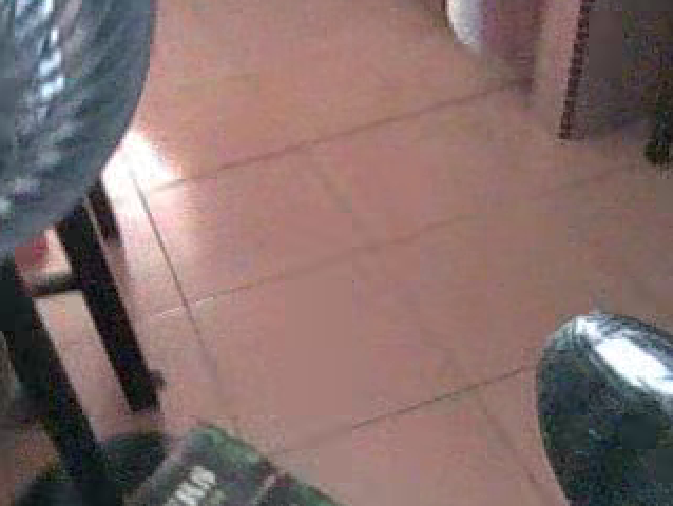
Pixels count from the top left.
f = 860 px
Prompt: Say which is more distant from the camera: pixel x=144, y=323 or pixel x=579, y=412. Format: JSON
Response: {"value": "pixel x=144, y=323"}

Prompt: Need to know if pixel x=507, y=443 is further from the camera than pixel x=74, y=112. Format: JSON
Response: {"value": true}

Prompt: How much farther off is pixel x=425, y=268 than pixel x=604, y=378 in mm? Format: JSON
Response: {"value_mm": 991}

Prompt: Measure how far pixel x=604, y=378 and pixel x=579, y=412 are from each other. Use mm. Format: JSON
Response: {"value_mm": 6}

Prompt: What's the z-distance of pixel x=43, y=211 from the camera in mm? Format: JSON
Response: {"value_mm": 390}

